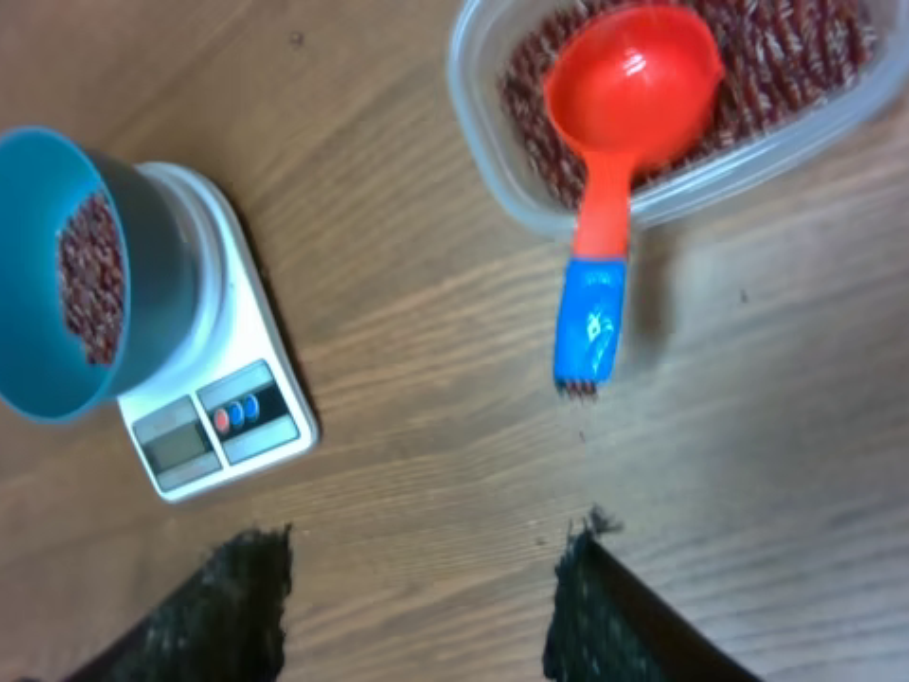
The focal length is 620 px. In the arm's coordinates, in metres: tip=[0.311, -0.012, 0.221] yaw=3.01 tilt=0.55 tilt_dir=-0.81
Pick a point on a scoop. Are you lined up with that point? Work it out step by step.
Scoop: pixel (637, 69)
Where the gripper would land: (635, 369)
Offset right in the picture: about 0.001 m
Offset up in the picture: about 0.133 m
Picture right, in the arm's axes = (cos(yaw), sin(yaw)) = (cos(3.01), sin(3.01)) = (-0.991, 0.131)
Picture up, in the arm's axes = (-sin(yaw), cos(yaw)) = (-0.131, -0.991)
Move = offset right * picture right + offset up * picture up = 0.001 * (-0.991, 0.131) + 0.133 * (-0.131, -0.991) = (-0.018, -0.132) m
New position = tip + move = (0.311, -0.012) + (-0.018, -0.132) = (0.293, -0.144) m
Distance to move = sqrt((-0.018)^2 + (-0.132)^2) = 0.133 m
Lined up (within 0.02 m)? 0.133 >= 0.02, so no
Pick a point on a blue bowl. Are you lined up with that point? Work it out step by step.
Blue bowl: pixel (36, 173)
Where the gripper would land: (635, 369)
Offset right in the picture: about -0.346 m
Offset up in the picture: about 0.108 m
Picture right, in the arm's axes = (cos(yaw), sin(yaw)) = (cos(3.01), sin(3.01)) = (-0.991, 0.131)
Picture up, in the arm's axes = (-sin(yaw), cos(yaw)) = (-0.131, -0.991)
Move = offset right * picture right + offset up * picture up = -0.346 * (-0.991, 0.131) + 0.108 * (-0.131, -0.991) = (0.329, -0.152) m
New position = tip + move = (0.311, -0.012) + (0.329, -0.152) = (0.640, -0.164) m
Distance to move = sqrt(0.329^2 + (-0.152)^2) = 0.362 m
Lined up (within 0.02 m)? 0.362 >= 0.02, so no
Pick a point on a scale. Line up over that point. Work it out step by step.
Scale: pixel (216, 415)
Where the gripper would land: (635, 369)
Offset right in the picture: about -0.262 m
Offset up in the picture: about -0.047 m
Picture right, in the arm's axes = (cos(yaw), sin(yaw)) = (cos(3.01), sin(3.01)) = (-0.991, 0.131)
Picture up, in the arm's axes = (-sin(yaw), cos(yaw)) = (-0.131, -0.991)
Move = offset right * picture right + offset up * picture up = -0.262 * (-0.991, 0.131) + (-0.047) * (-0.131, -0.991) = (0.266, 0.012) m
New position = tip + move = (0.311, -0.012) + (0.266, 0.012) = (0.577, 0.000) m
Distance to move = sqrt(0.266^2 + 0.012^2) = 0.266 m
Lined up before moving (within 0.02 m)? 0.266 >= 0.02, so no
